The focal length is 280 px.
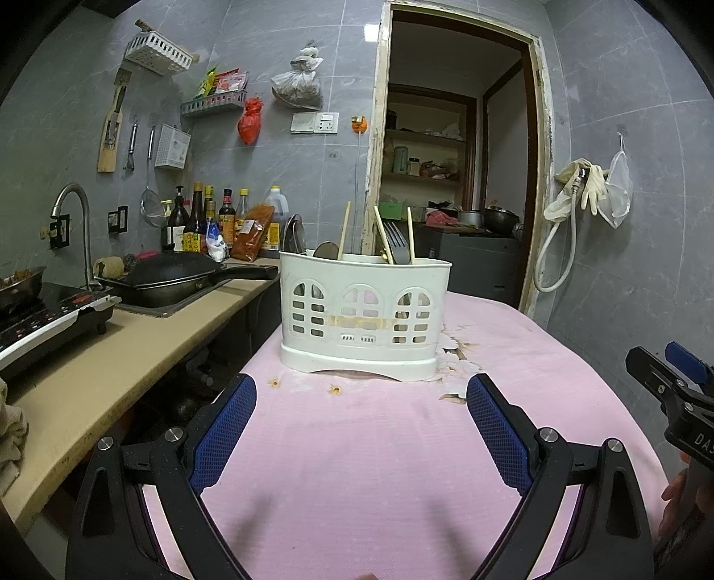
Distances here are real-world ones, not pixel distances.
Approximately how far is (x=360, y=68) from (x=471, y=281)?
1.142 meters

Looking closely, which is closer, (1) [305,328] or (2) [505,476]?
(2) [505,476]

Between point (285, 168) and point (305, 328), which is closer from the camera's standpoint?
point (305, 328)

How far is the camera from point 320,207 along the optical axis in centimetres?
93.0

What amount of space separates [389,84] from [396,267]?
230.3 centimetres

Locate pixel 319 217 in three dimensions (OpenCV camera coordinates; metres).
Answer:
(-0.138, -0.297, 0.941)

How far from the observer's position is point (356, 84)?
77.7 centimetres

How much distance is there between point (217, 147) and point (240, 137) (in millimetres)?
144

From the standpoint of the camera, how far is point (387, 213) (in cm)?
202.0

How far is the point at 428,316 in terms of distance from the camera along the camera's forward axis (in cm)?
27.7

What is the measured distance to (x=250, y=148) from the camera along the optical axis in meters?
0.859

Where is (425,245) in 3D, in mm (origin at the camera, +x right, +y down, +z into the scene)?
(385, -320, 1515)

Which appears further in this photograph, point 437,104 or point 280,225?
point 437,104

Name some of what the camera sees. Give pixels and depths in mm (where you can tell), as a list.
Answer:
- fork (396, 243): 316 mm
- pink tablecloth (371, 455): 181 mm
- black wok (179, 275): 495 mm
- induction hob (45, 319)
- beige counter (116, 357)
- white plastic utensil caddy (364, 317): 271 mm

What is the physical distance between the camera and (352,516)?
12.8cm

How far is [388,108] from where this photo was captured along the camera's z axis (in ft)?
6.228

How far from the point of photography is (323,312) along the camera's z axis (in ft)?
0.904

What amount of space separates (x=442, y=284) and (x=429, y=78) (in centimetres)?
235.7
